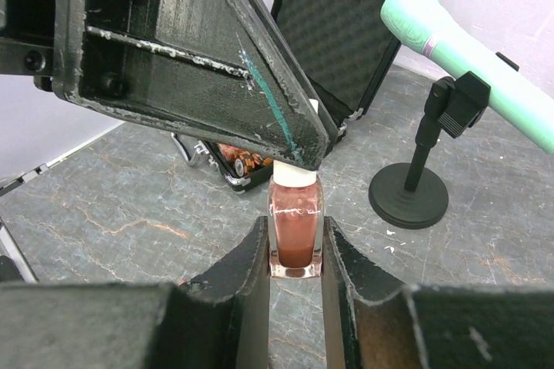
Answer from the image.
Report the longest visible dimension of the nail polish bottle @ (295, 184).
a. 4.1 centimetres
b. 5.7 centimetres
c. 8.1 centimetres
a
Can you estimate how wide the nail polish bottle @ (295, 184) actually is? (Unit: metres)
0.019 metres.
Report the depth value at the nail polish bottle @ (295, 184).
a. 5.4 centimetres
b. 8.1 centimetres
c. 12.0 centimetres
c
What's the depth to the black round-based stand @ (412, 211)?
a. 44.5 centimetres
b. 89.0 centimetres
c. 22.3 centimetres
a
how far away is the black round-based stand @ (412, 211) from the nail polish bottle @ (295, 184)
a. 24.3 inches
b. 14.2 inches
b
